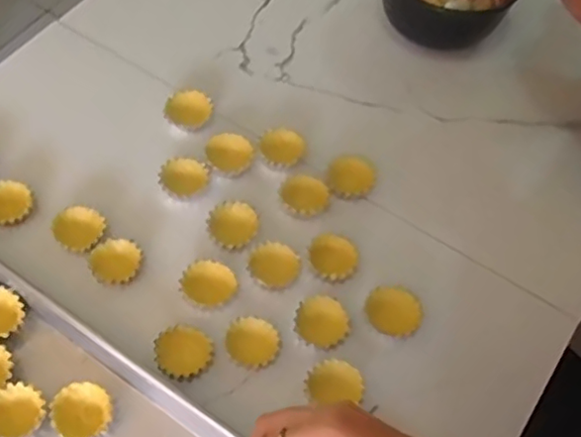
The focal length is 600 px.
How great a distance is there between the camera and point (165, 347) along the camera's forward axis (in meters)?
0.459

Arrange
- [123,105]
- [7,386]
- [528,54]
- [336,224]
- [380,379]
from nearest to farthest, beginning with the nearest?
[7,386], [380,379], [336,224], [123,105], [528,54]

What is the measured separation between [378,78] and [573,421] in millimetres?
490

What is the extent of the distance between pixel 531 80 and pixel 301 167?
269 mm

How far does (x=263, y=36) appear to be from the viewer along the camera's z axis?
0.673 metres

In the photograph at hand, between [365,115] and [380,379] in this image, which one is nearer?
[380,379]

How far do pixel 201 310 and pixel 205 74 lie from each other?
26.8 centimetres

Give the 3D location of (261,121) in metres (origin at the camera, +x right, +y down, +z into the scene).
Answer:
(-0.030, -0.092, 0.609)

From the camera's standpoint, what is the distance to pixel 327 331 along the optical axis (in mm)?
481

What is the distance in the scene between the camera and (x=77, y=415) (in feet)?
1.415

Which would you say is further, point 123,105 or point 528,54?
point 528,54

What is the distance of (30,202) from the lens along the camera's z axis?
20.76 inches

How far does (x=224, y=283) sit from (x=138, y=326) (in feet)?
0.261

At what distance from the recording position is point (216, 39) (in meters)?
0.678

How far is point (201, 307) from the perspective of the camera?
491 mm

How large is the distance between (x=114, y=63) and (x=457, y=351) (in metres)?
0.440

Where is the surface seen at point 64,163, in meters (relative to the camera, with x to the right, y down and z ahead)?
(-0.213, -0.049, 0.568)

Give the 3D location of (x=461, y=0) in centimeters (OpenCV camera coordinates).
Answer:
(17.6, -22.2, 67.6)

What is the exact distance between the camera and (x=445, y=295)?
513 millimetres

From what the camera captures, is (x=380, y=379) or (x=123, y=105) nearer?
(x=380, y=379)

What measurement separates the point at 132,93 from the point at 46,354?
0.909ft

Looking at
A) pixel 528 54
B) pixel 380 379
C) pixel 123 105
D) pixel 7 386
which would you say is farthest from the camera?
pixel 528 54

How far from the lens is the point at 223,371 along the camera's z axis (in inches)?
18.54
